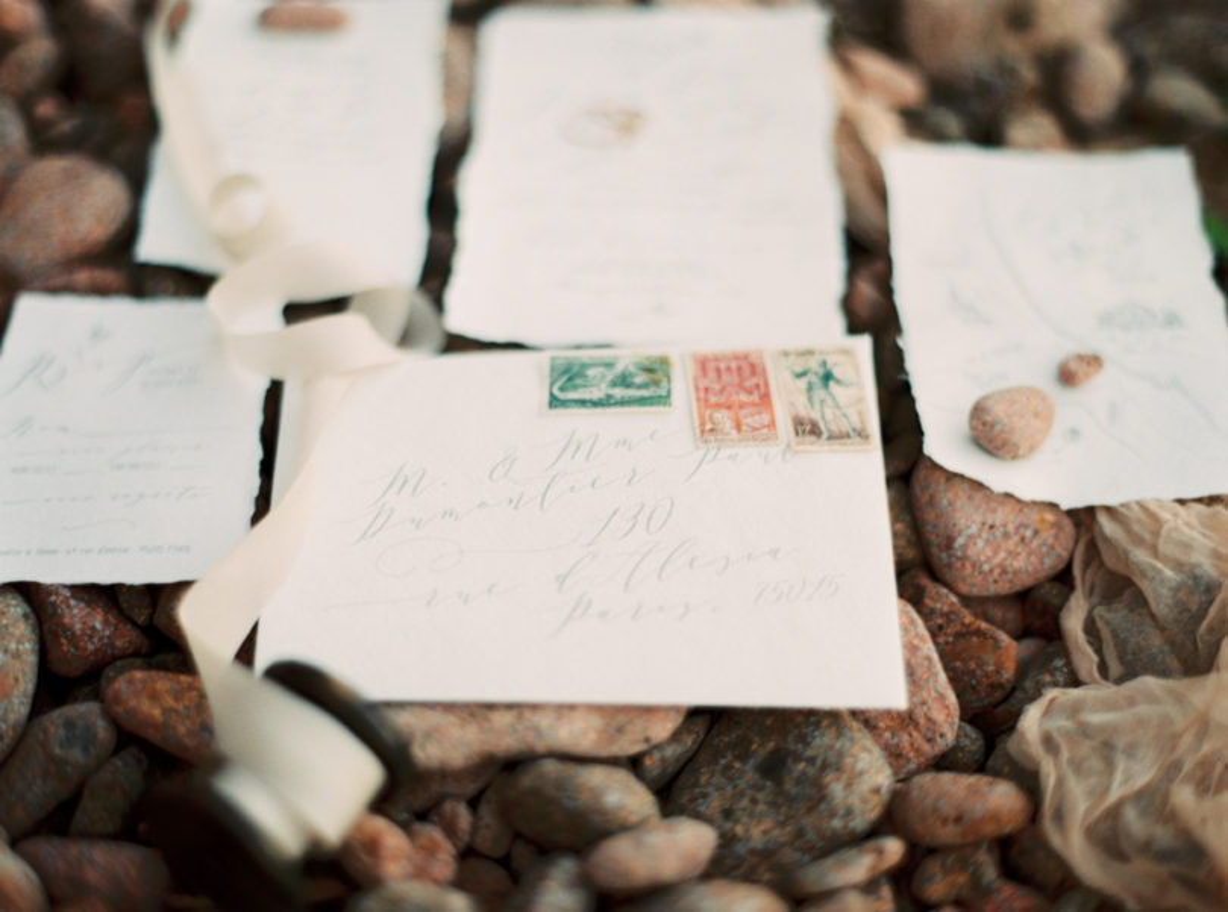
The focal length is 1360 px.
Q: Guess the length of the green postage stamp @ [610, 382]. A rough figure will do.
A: The physical length of the green postage stamp @ [610, 382] comes to roughly 4 centimeters.
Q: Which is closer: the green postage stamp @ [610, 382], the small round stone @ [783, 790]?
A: The green postage stamp @ [610, 382] and the small round stone @ [783, 790] differ in depth, and the closer of them is the small round stone.
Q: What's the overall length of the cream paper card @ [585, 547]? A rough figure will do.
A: The longest measurement of the cream paper card @ [585, 547] is around 17 centimeters.
